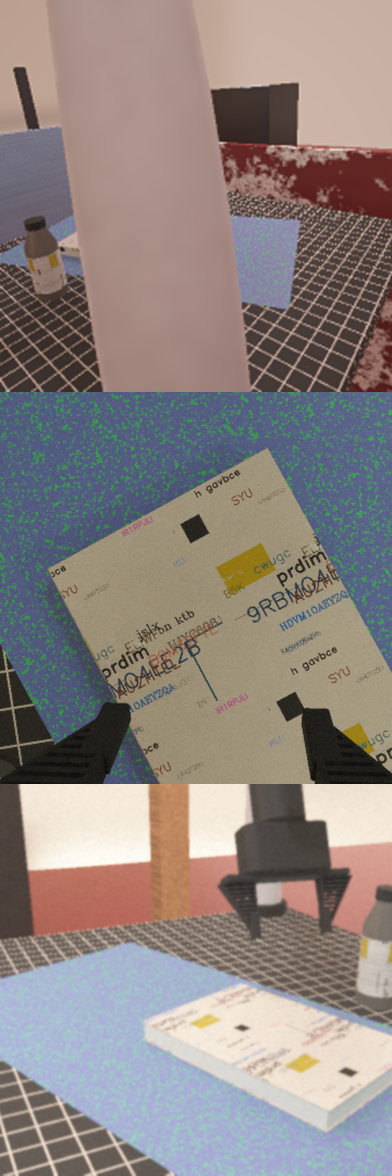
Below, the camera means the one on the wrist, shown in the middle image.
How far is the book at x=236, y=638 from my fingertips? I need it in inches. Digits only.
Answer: 3.9
